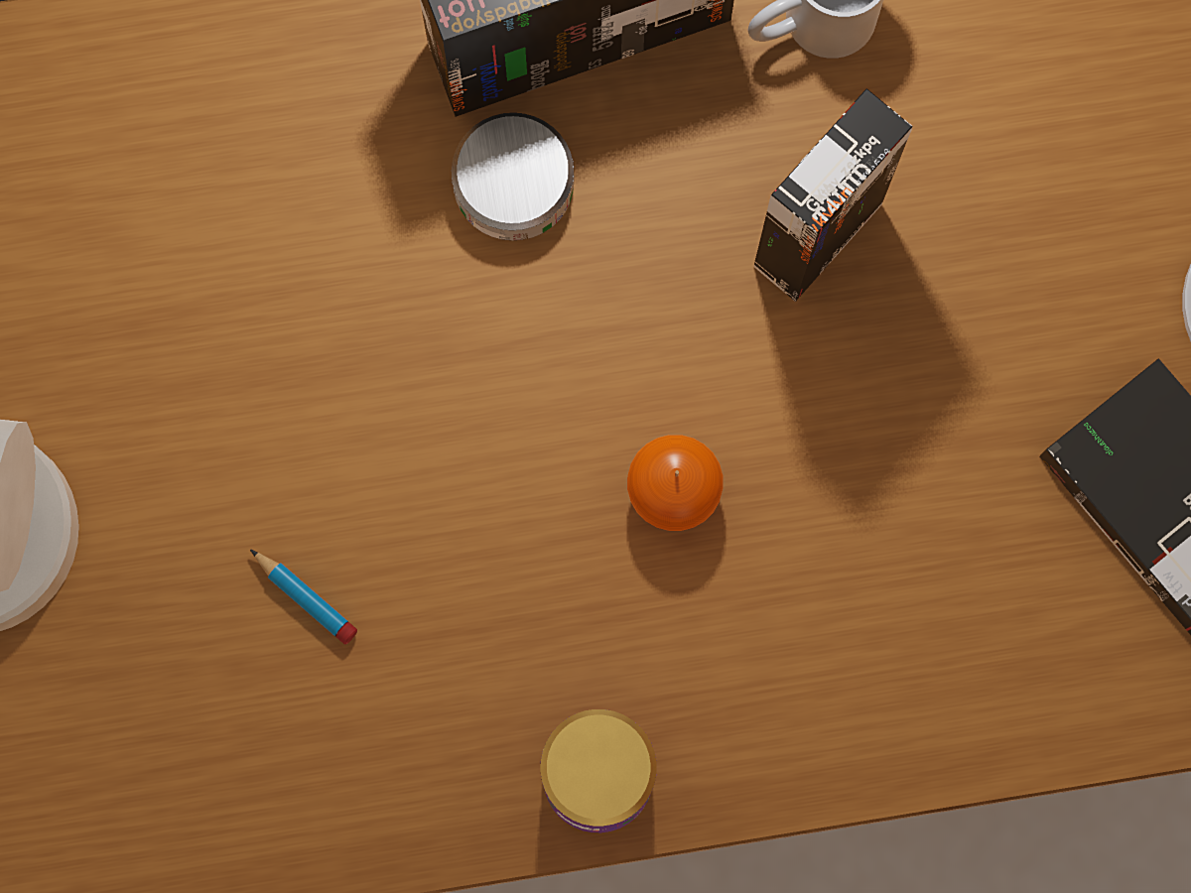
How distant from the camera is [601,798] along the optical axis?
163.9cm

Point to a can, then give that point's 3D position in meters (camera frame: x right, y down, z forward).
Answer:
(597, 770), at (0.002, 0.205, 1.642)

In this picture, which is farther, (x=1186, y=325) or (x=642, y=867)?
(x=642, y=867)

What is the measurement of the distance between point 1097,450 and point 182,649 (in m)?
0.638

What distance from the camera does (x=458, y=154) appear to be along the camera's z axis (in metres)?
1.797

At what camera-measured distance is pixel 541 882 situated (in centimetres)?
260.6

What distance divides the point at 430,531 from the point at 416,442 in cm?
6.3

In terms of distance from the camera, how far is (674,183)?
6.001ft

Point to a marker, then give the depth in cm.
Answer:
(307,598), 175.9 cm

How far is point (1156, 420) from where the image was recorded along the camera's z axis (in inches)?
69.63

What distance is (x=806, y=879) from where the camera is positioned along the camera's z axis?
102.63 inches

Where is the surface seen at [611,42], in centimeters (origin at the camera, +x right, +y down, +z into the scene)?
(1.1, -28.2, 180.3)

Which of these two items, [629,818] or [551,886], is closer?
[629,818]

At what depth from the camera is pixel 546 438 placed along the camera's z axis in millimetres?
1794

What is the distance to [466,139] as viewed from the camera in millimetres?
1798

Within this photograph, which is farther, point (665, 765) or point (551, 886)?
point (551, 886)

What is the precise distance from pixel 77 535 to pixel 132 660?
9.4 cm

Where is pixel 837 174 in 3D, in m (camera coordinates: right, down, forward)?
(0.153, -0.173, 1.645)

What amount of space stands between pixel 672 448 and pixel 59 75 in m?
0.519
